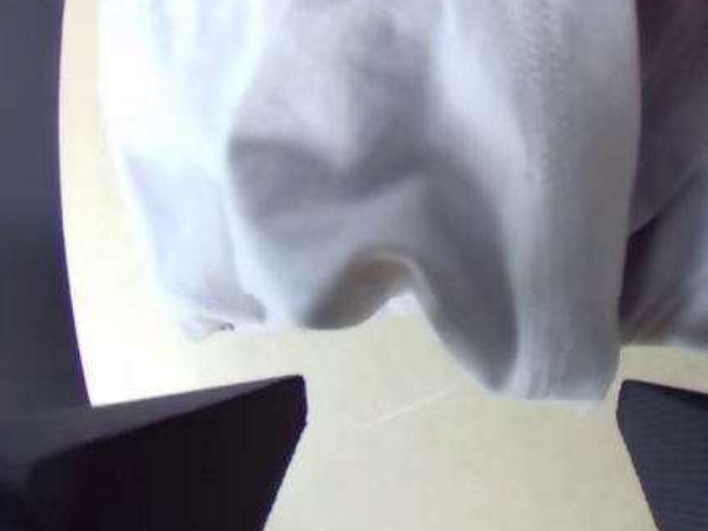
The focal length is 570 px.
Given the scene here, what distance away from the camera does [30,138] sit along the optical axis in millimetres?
1291

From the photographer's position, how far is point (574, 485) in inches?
6.32

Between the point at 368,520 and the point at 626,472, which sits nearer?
the point at 626,472

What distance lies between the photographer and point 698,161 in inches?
3.80

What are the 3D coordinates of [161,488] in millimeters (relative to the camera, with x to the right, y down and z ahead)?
(-27, 30, 70)

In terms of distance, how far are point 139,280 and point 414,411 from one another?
10.02 inches

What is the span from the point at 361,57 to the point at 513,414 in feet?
0.386

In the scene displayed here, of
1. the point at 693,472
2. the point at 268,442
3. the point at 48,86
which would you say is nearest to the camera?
the point at 693,472

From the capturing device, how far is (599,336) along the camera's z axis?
0.104 meters

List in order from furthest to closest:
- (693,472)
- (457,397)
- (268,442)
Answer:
(457,397) > (268,442) > (693,472)

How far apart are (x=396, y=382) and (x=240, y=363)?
115 mm

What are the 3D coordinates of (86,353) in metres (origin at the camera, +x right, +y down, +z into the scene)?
(-0.292, 0.094, 0.562)

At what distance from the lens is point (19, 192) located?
130.6cm

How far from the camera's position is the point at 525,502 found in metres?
0.177

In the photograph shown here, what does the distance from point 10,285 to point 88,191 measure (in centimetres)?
113.6

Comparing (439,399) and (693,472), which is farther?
(439,399)

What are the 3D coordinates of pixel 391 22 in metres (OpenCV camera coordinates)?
(0.008, -0.063, 0.138)

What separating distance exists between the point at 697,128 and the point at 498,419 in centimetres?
11.6

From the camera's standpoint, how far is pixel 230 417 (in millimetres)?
86

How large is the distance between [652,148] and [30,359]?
1647 millimetres

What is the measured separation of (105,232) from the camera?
429 mm

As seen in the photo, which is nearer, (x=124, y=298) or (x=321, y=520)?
(x=321, y=520)

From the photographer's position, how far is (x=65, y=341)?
4.796 ft
